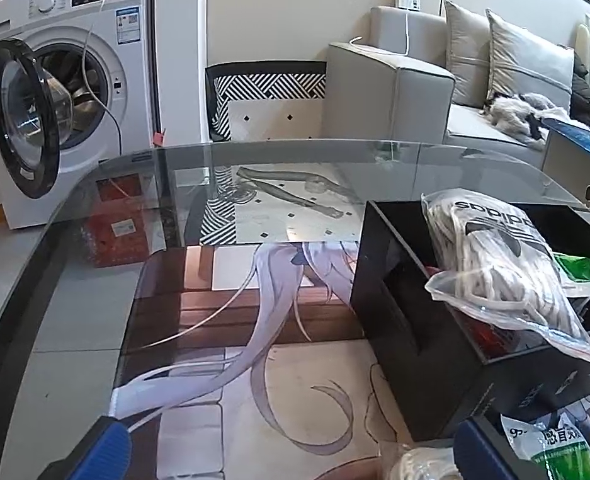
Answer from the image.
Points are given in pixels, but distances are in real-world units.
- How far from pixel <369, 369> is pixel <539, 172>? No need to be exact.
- 539 mm
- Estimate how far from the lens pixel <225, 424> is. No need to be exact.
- 170 mm
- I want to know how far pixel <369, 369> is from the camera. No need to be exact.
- 204 mm
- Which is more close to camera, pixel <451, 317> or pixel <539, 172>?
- Pixel <451, 317>
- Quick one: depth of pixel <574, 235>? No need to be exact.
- 238 mm
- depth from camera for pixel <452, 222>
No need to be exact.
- 169 mm
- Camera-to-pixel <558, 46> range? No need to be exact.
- 1259 mm
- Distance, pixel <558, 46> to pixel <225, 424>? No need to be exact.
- 1885 mm
